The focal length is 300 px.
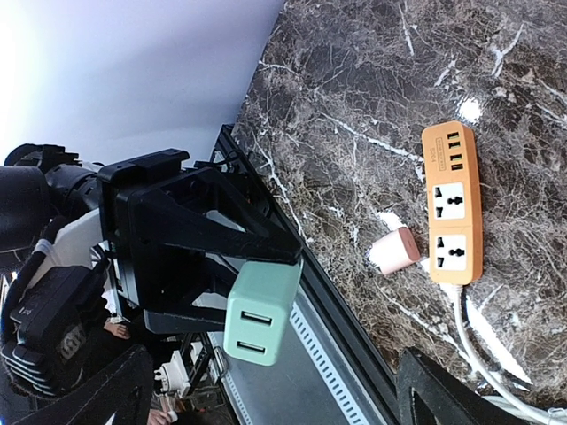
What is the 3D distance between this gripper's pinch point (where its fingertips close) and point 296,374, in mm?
459

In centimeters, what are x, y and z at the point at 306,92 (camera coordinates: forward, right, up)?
(48.1, 5.3, 20.2)

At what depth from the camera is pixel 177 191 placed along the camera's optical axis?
157mm

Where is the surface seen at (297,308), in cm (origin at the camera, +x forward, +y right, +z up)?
(49.3, 3.7, -16.0)

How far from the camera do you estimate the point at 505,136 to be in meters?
0.232

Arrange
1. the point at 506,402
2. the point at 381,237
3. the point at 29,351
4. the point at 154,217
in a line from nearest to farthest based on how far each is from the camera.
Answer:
the point at 29,351 → the point at 154,217 → the point at 506,402 → the point at 381,237

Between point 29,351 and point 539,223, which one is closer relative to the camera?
point 29,351

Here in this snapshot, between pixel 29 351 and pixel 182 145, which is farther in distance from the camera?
pixel 182 145

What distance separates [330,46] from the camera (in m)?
0.432

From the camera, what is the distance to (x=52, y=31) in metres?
0.410

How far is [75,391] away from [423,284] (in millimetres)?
337

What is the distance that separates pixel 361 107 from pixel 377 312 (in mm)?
274

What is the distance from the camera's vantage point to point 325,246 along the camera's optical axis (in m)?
0.446

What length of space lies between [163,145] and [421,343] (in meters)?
0.691

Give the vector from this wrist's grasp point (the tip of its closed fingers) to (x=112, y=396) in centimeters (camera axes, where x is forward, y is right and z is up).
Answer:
(-2.8, -4.6, 0.1)

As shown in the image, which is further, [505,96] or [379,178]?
[379,178]

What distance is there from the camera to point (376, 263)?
0.338 meters

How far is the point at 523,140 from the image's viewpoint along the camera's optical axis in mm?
217

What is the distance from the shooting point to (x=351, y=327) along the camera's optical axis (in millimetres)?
396

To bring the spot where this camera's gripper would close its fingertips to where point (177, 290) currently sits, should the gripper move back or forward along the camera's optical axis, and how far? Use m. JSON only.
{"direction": "forward", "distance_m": 0.083}

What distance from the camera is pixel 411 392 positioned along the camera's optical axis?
0.081 m

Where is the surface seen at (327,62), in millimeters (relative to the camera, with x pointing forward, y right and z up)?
(440, 83, 241)

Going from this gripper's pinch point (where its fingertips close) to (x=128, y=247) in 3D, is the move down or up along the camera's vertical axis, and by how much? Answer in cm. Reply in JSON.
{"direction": "up", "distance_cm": 3.4}

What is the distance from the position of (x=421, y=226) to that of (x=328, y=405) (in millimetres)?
322

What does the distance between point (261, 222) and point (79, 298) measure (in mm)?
95

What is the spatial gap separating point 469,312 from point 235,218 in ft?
0.864

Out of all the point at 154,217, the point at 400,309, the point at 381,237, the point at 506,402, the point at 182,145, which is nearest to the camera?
the point at 154,217
